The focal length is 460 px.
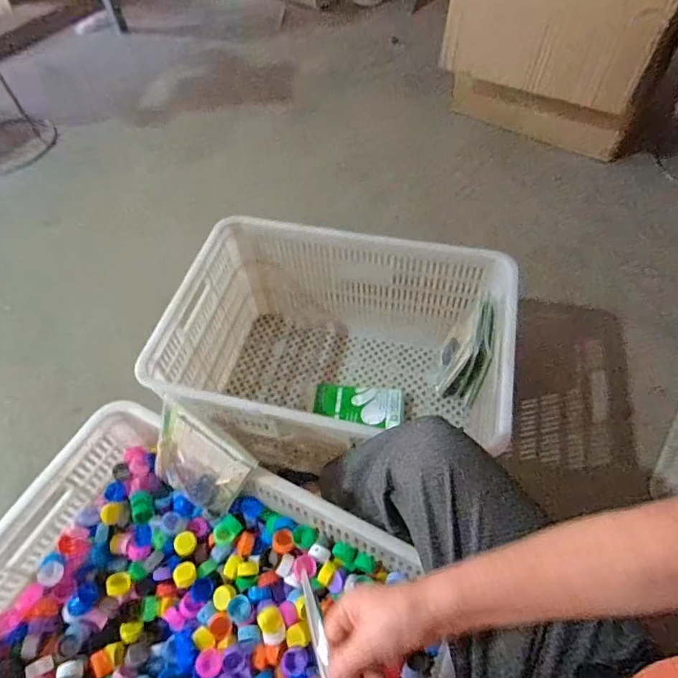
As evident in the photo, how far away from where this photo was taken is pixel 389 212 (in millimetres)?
1515

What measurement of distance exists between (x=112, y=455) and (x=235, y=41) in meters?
2.129

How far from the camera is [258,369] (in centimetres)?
113.0

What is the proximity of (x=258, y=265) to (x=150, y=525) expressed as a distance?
58.0 cm

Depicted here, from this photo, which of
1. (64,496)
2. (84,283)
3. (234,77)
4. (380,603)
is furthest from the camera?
(234,77)

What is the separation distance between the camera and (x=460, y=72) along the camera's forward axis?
1.575m

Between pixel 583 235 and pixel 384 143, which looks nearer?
pixel 583 235

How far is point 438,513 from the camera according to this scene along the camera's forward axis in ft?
1.610

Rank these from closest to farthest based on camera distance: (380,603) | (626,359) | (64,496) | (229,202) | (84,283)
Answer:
(380,603)
(64,496)
(626,359)
(84,283)
(229,202)

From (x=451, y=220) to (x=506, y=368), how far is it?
0.913 meters

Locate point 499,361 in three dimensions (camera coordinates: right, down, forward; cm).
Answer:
(27.7, 3.9, 79.5)

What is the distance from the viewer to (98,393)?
1.147m

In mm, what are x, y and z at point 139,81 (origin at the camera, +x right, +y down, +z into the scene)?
(-884, -1139, 2077)

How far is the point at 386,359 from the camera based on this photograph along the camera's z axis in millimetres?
1134

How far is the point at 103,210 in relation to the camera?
146.4 cm

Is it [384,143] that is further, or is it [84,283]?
[384,143]

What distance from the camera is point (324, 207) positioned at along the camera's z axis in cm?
145.2

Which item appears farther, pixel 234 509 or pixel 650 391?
pixel 650 391

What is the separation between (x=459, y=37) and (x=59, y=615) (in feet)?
5.844

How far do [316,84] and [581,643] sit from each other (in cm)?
204.5

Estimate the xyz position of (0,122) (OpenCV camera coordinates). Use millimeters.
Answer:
(-1245, -798, 1733)

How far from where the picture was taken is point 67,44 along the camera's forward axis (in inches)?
86.31

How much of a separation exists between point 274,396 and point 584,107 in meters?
1.292
